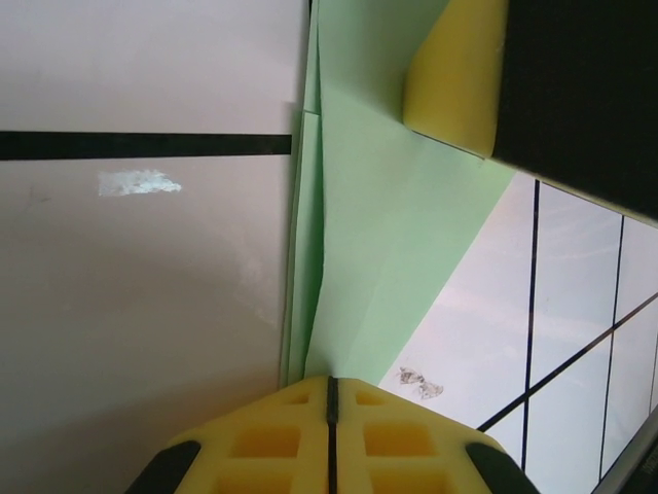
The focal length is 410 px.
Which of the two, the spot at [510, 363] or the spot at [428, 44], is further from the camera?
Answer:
spot at [510, 363]
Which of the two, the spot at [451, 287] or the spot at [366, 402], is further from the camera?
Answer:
spot at [451, 287]
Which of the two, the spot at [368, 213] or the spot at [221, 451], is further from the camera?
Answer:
spot at [368, 213]
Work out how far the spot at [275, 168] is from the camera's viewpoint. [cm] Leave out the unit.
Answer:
8.2
